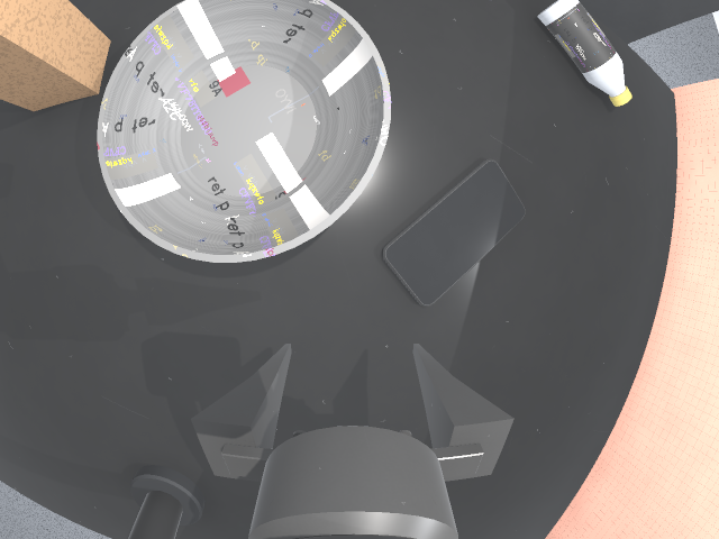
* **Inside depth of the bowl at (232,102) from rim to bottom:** 6.1 centimetres
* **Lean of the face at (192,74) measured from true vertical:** 44 deg
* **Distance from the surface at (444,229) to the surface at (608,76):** 28.0 centimetres
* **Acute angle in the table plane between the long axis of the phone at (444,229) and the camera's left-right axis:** 39 deg
